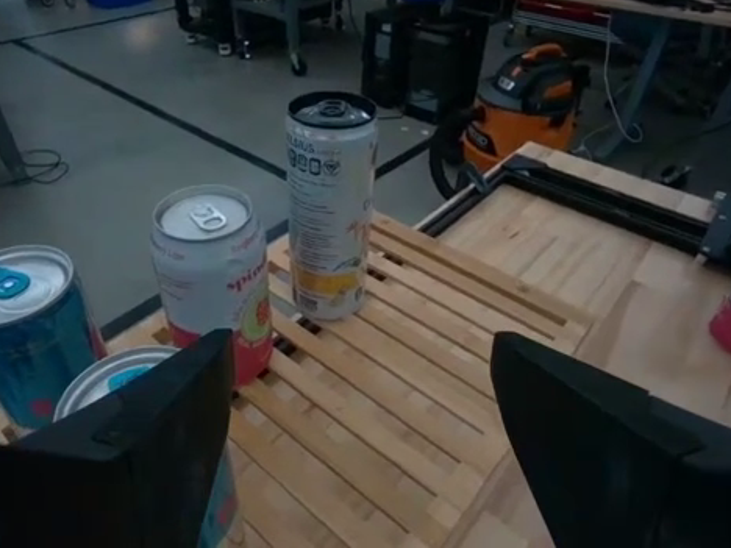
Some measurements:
Could you tell me the width of the tall white can near (x=331, y=128)? Tell me briefly.
About 0.052 meters, judging by the image.

Guess the length of the tall white can near (x=331, y=128). Answer in a sentence.
It measures roughly 0.158 meters.

nearer the camera? the tall white can near (x=331, y=128) or the silver-topped can near (x=116, y=370)
Tell me briefly.
the silver-topped can

How far off is the blue can near (x=11, y=305) from whoever took this picture? Tell me briefly.
Roughly 0.202 meters from the viewpoint.

